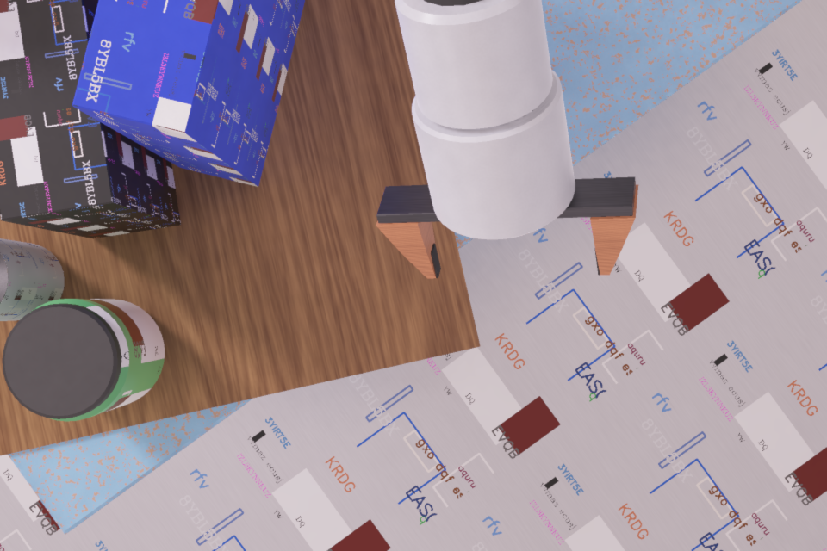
Input: depth of the jar at pixel 82,357
Output: Approx. 77.4 cm
Input: Straight-line distance, the jar at pixel 82,357 to the spot at pixel 67,147?
Output: Approx. 13.4 cm
Input: How far back from the lens is the spot at pixel 143,324?
Output: Approx. 86.5 cm
Input: How far from the spot at pixel 143,324 is the spot at pixel 15,250?
Output: Approx. 9.6 cm
Input: Find the depth of the spot at pixel 562,223.
Output: Approx. 180.1 cm
Input: the spot at pixel 67,147 further from lens than the spot at pixel 500,68
Answer yes or no.
Output: Yes
Input: Tell me how far it is between the spot at pixel 500,68 and the spot at pixel 299,7.
Output: Approx. 36.4 cm
Input: Give the depth of the spot at pixel 299,7 relative to the camera.
Output: Approx. 89.6 cm
